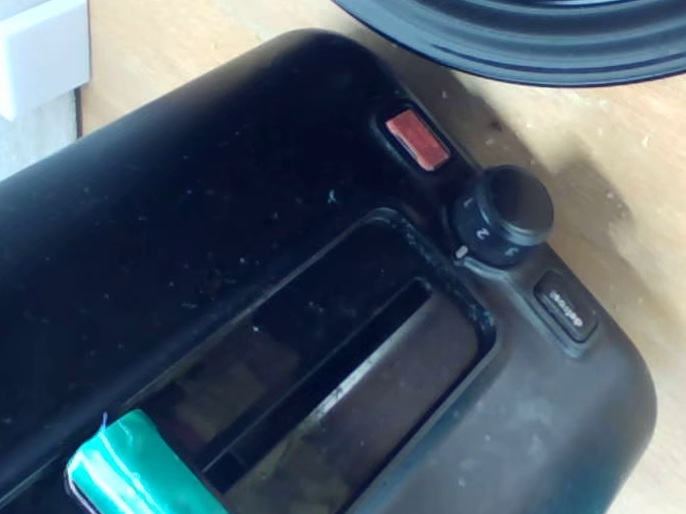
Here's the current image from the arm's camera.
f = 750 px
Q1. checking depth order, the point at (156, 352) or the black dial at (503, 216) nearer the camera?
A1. point at (156, 352)

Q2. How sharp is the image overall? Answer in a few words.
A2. Slightly soft and grainy

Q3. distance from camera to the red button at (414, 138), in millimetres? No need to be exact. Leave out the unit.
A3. 286

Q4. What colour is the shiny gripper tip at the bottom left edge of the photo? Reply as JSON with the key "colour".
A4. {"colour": "green"}

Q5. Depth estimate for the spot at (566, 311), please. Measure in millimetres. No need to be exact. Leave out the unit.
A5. 279

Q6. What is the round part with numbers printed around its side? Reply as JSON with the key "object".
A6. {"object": "knob"}

